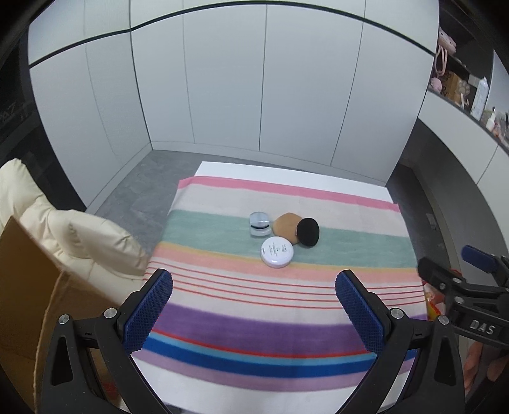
Measured across, the white round compact comes to six centimetres.
distance from the tan powder puff @ (285, 224) to the black puff @ (307, 231) is roughly four centimetres
The striped cloth sits twenty-eight centimetres from the camera.
